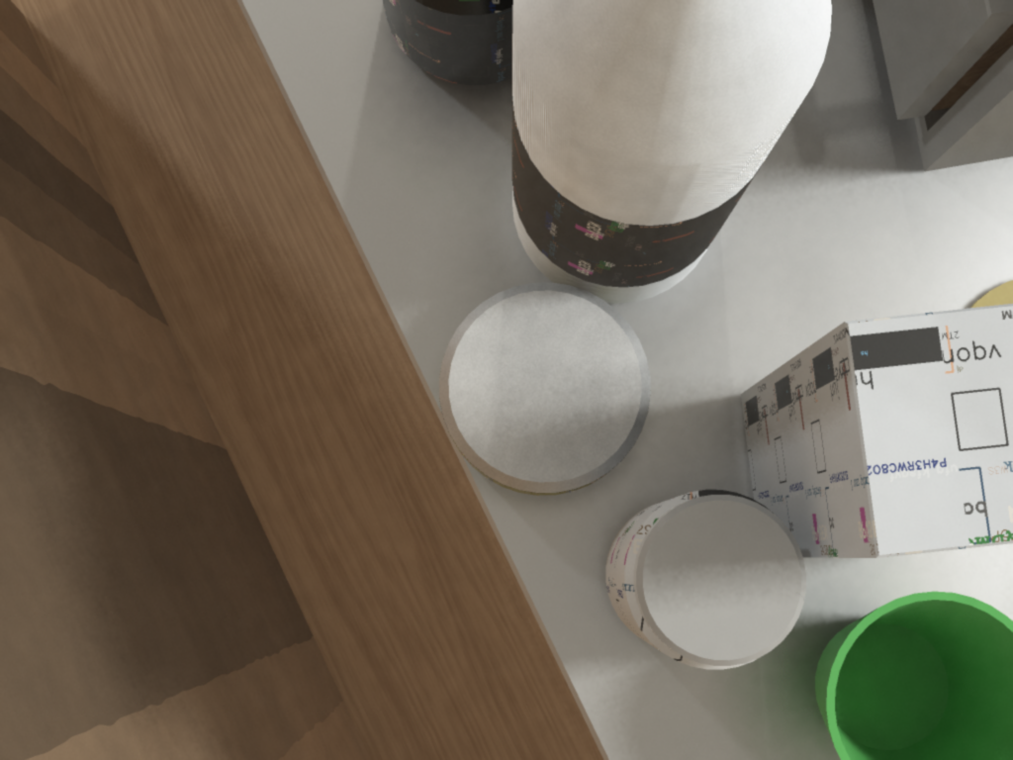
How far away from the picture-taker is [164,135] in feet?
4.788

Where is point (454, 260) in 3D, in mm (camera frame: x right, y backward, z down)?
(-22, -650, -51)

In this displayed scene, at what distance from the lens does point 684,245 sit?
54.4cm

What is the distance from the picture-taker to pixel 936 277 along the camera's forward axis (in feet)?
2.129

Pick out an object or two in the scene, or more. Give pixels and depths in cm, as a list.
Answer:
- can (544, 388): 60.9 cm
- cup (920, 682): 62.6 cm

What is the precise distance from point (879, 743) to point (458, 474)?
2.706ft

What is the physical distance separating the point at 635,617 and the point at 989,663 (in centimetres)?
15.7

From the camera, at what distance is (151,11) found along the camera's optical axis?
1.473 m

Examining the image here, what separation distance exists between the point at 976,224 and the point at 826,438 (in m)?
0.213

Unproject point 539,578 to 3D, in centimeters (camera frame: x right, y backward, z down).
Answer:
(1.4, -63.5, 8.2)

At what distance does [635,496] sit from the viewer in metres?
0.639

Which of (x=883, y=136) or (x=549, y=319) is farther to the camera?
(x=883, y=136)

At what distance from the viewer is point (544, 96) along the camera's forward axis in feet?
1.372

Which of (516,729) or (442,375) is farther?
(516,729)

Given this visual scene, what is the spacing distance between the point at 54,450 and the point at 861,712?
1.462 ft

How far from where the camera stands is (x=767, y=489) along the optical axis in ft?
1.978

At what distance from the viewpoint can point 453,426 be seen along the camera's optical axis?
60.9cm

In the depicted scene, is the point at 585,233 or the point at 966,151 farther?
the point at 966,151
